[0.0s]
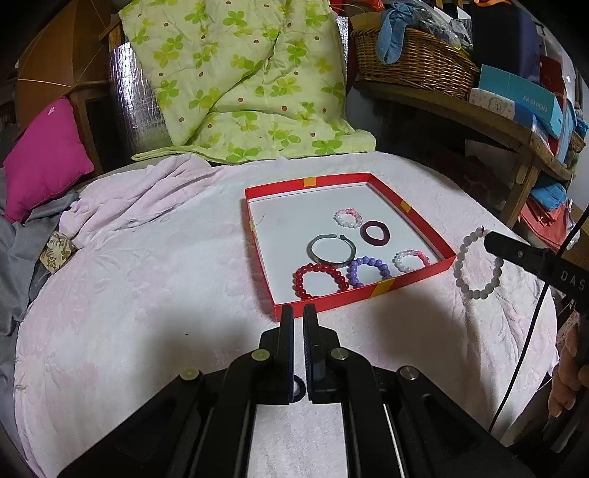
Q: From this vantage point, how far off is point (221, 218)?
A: The depth is 39.3 cm.
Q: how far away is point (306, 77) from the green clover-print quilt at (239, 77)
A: Just about 26.3 cm.
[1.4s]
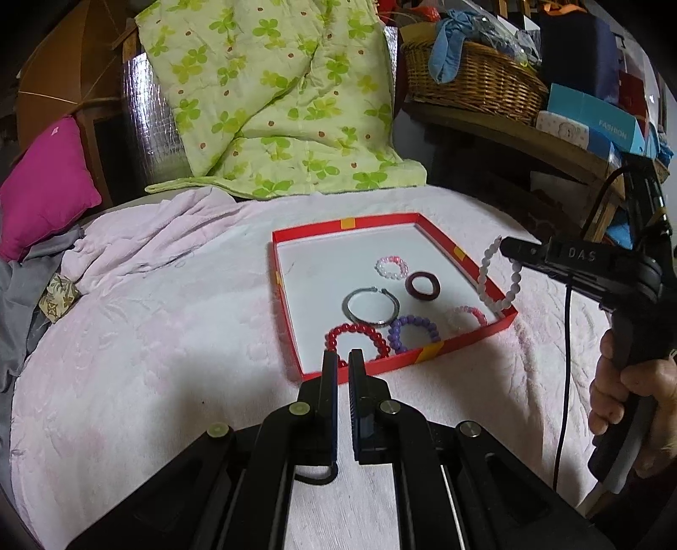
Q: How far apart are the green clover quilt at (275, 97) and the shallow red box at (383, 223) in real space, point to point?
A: I get 62.6 cm.
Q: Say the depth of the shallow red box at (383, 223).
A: 44.6 cm, roughly.
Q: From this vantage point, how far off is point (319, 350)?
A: Roughly 26.1 cm.
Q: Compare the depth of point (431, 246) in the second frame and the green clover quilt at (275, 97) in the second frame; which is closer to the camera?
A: Going with point (431, 246) in the second frame.
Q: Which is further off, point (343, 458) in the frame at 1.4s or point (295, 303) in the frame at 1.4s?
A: My answer is point (295, 303) in the frame at 1.4s.
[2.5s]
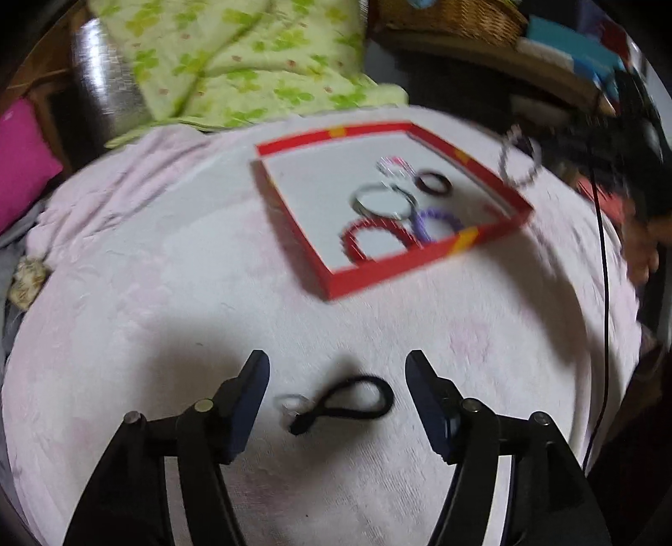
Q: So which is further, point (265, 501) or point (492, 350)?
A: Point (492, 350), I'd say.
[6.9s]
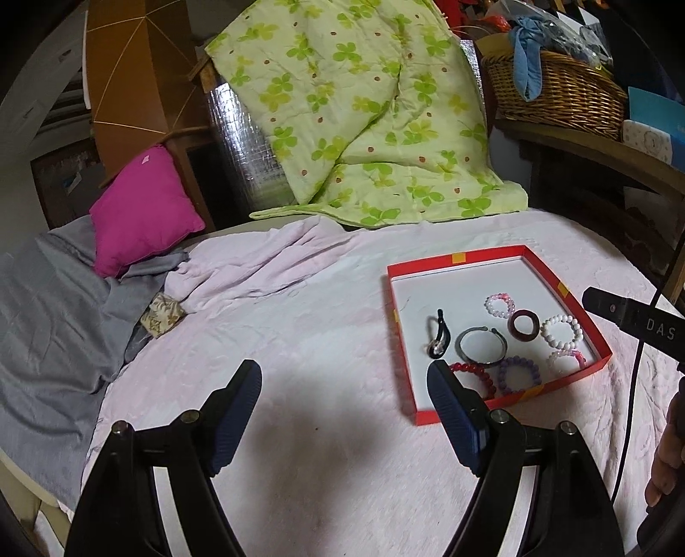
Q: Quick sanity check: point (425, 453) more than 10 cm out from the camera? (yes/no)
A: Yes
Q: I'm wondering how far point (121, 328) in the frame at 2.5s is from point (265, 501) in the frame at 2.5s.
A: I get 19.5 cm.
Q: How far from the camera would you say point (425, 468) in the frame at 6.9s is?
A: Approximately 20.0 cm.
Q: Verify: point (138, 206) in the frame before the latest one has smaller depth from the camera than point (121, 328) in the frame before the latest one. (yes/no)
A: No
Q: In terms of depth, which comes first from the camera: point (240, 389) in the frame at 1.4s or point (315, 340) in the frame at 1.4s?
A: Point (240, 389) in the frame at 1.4s is nearer the lens.
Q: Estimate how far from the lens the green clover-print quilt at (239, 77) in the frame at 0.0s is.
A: Estimated at 62.9 cm.
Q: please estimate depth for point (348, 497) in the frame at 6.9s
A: Looks like 19.4 cm.
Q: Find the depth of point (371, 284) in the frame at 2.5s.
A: 19.4 cm from the camera.
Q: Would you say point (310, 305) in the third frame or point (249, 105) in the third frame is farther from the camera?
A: Point (249, 105) in the third frame, by depth.
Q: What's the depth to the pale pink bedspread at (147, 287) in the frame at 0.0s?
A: Approximately 27.3 cm.
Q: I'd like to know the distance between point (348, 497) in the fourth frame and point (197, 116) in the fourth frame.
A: roughly 116.7 cm
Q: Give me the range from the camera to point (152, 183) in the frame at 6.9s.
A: About 58.0 cm.
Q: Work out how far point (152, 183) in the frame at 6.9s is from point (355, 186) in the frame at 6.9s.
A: The distance is about 63.4 cm.
